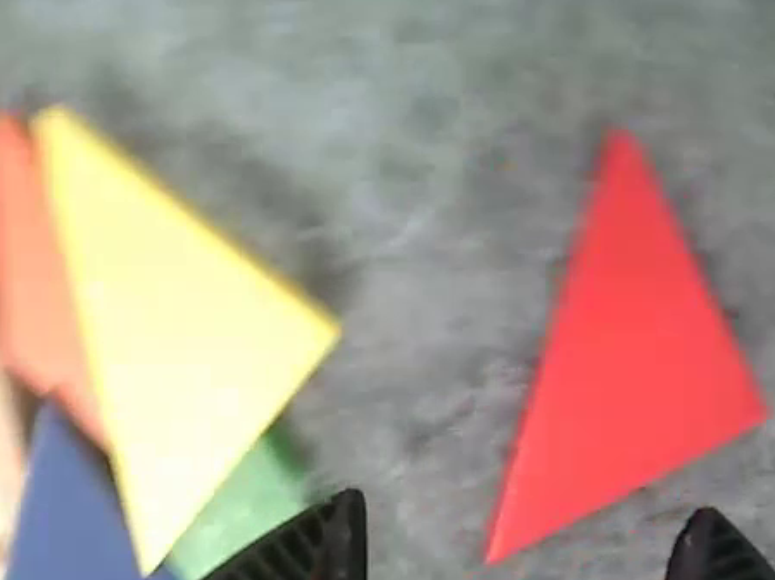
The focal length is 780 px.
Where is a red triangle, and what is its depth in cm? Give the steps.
Position in the image: (632, 347)
Edge pixels: (546, 344), (765, 409)
Apparent size = √((765 - 546)² + (409 - 344)²) = 228 px
Real size ≈ 5.0 cm
Depth = focal length · real size / apparent size = 780 · 5.0 / 228 = 17.1 cm
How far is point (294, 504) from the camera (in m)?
0.176
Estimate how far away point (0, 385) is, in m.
0.169
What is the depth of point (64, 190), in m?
0.151
